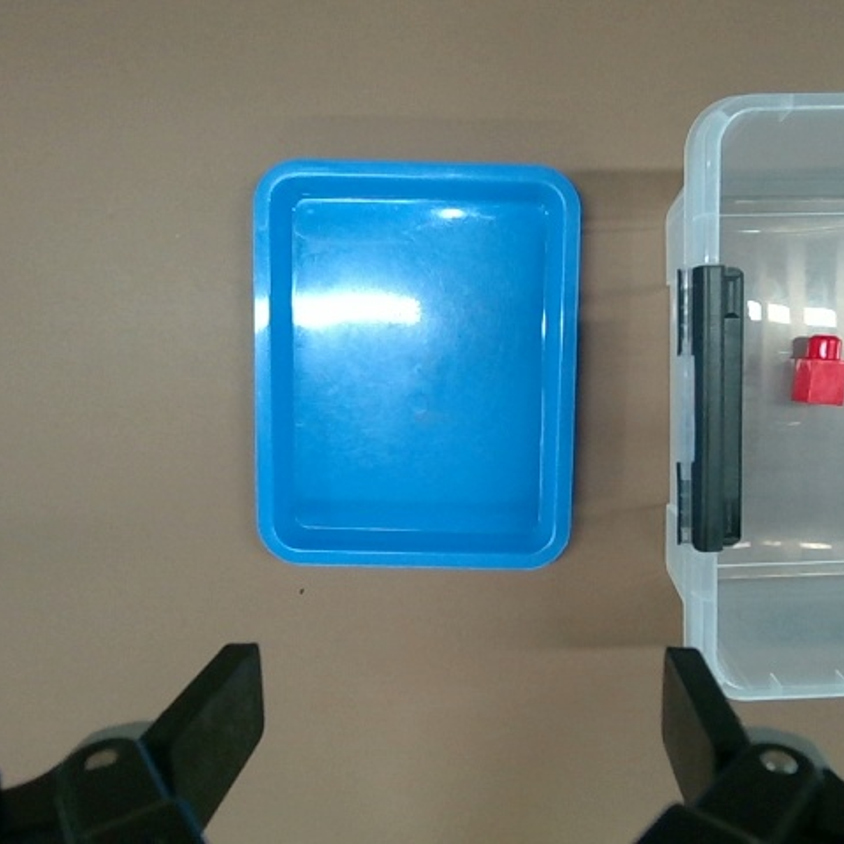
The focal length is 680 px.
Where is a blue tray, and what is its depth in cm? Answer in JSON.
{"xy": [415, 285], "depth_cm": 58.1}
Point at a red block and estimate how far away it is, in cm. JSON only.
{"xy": [822, 373], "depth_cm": 55.6}
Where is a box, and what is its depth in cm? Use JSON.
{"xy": [837, 570], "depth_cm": 61.4}
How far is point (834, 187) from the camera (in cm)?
55.8
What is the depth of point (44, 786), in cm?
10.4
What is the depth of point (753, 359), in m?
0.593
